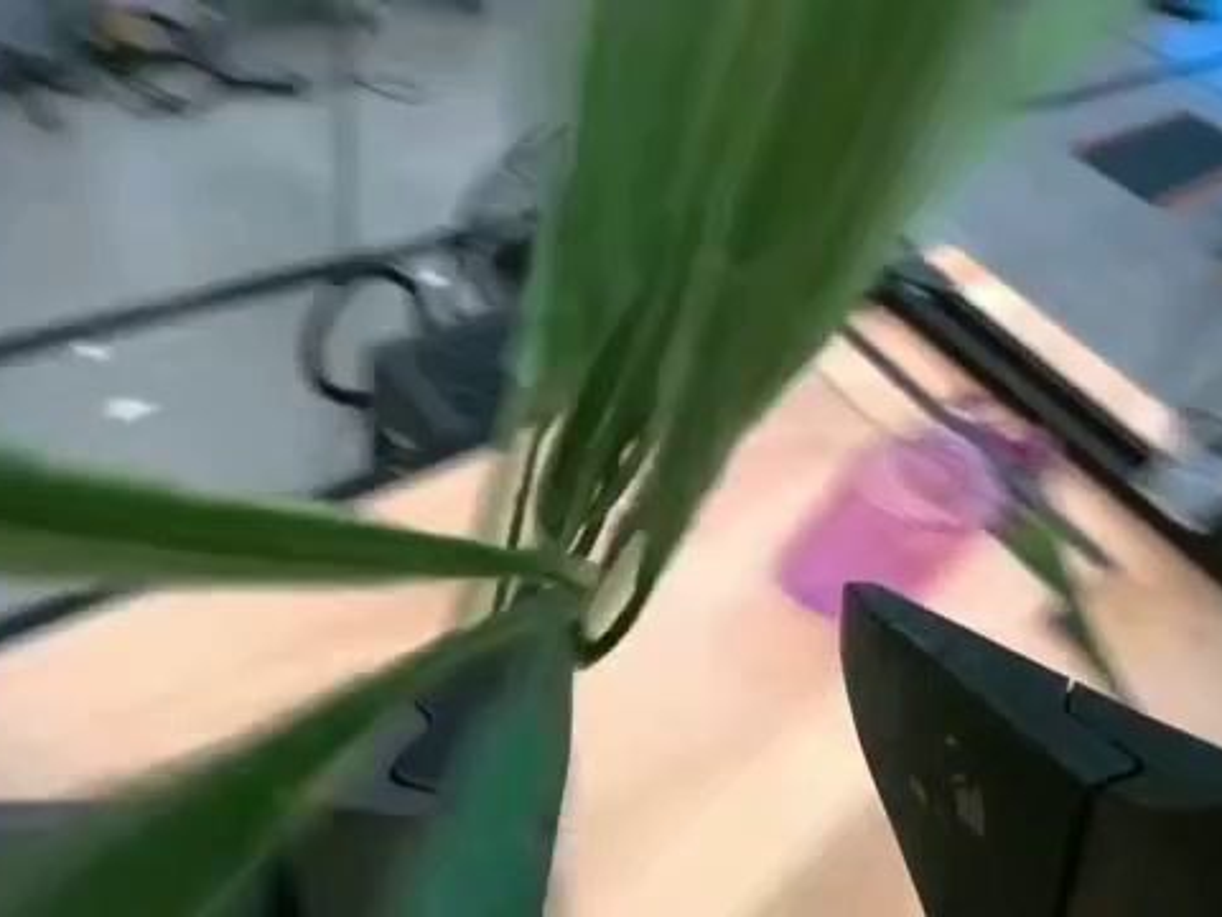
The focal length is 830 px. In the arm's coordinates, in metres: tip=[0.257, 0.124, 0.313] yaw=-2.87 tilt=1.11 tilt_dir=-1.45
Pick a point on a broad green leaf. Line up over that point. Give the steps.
Broad green leaf: at (156, 857)
Spot straight below the gripper: below the picture
Error right in the picture ≈ -0.045 m
Error up in the picture ≈ -0.049 m, ignoring height (the point only appears above the landing spot because of the viewpoint)
Picture right, in the arm's axes = (cos(yaw), sin(yaw)) = (cos(-2.87), sin(-2.87)) = (-0.963, -0.268)
Picture up, in the arm's axes = (-sin(yaw), cos(yaw)) = (0.268, -0.963)
Move = error right × picture right + error up × picture up = -0.045 × (-0.963, -0.268) + (-0.049) × (0.268, -0.963) = (0.030, 0.059) m
New position = tip + move = (0.257, 0.124) + (0.030, 0.059) = (0.287, 0.183) m
Length of the move = √(0.030² + 0.059²) = 0.066 m
Already lined up (within 0.02 m)? 0.066 ≥ 0.02, so no
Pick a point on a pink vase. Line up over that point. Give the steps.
Pink vase: at (915, 497)
Spot straight below the gripper: below the picture
Error right in the picture ≈ 0.135 m
Error up in the picture ≈ 0.140 m
Picture right, in the arm's axes = (cos(yaw), sin(yaw)) = (cos(-2.87), sin(-2.87)) = (-0.963, -0.268)
Picture up, in the arm's axes = (-sin(yaw), cos(yaw)) = (0.268, -0.963)
Move = error right × picture right + error up × picture up = 0.135 × (-0.963, -0.268) + 0.140 × (0.268, -0.963) = (-0.092, -0.171) m
New position = tip + move = (0.257, 0.124) + (-0.092, -0.171) = (0.165, -0.047) m
Length of the move = √((-0.092)² + (-0.171)²) = 0.194 m
Already lined up (within 0.02 m)? 0.194 ≥ 0.02, so no
